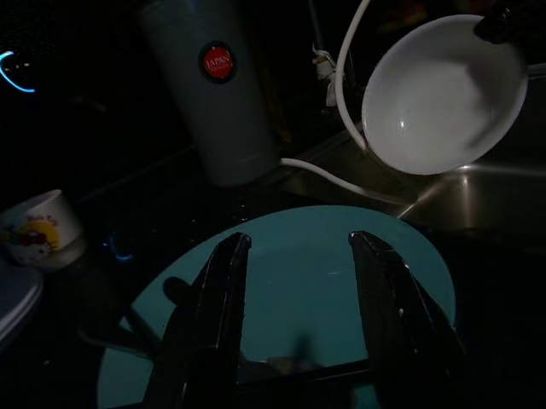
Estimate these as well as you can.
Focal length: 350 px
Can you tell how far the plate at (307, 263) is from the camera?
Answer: Roughly 25.7 centimeters
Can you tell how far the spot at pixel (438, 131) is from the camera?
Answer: Roughly 34.9 centimeters
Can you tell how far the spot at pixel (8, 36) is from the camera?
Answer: Roughly 41.4 centimeters
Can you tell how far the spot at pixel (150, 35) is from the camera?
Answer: Roughly 40.7 centimeters
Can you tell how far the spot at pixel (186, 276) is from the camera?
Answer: Roughly 27.9 centimeters
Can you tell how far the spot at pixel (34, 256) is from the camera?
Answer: Roughly 39.0 centimeters
